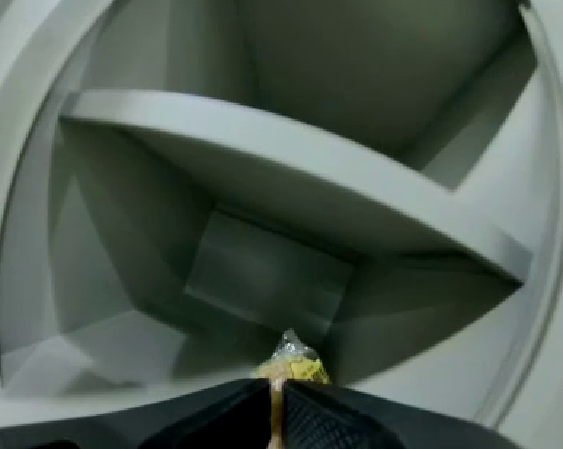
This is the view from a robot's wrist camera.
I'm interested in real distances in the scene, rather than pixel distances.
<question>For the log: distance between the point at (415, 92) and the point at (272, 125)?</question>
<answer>29.2cm</answer>
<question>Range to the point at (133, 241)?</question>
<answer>24.1cm</answer>
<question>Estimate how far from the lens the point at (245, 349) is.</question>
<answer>29.5cm</answer>
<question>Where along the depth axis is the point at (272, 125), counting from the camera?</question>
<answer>9.9cm</answer>
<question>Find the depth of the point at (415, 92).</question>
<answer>26.9cm</answer>
